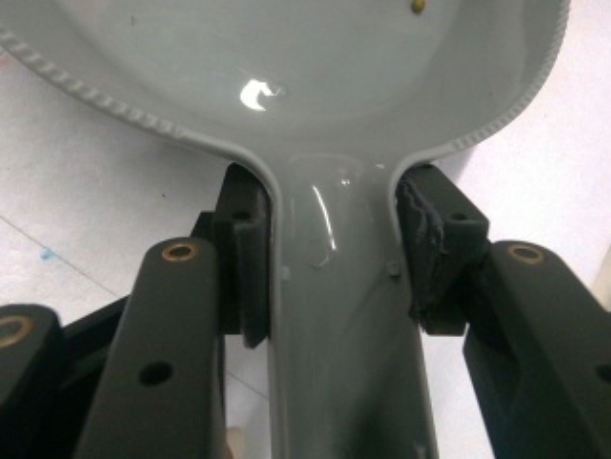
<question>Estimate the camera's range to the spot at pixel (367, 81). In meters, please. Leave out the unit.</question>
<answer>0.130</answer>
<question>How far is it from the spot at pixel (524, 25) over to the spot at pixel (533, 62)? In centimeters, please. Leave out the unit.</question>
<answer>1.6</answer>
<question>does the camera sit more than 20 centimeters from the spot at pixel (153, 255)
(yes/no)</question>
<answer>No</answer>
